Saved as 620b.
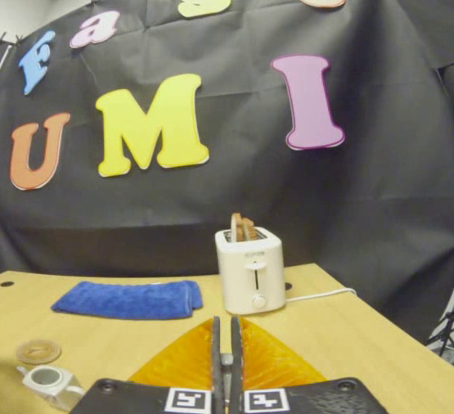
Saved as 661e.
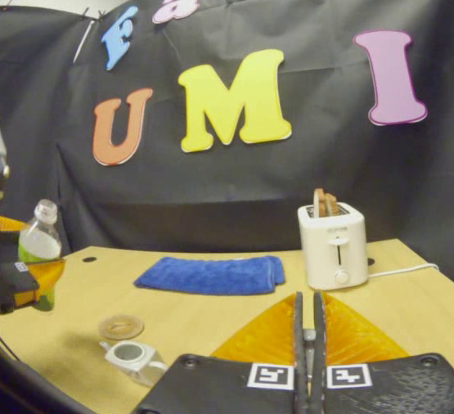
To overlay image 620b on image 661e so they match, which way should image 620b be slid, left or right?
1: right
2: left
1

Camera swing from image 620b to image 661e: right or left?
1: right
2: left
2

